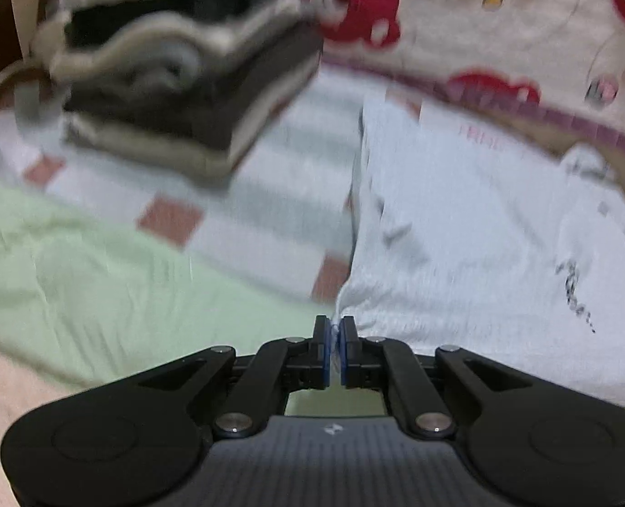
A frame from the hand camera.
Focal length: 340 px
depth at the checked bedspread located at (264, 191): 390 millimetres
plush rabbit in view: no
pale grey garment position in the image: (478, 255)
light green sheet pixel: (77, 273)
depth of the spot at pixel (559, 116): 499 millimetres
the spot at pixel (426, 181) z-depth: 437 millimetres
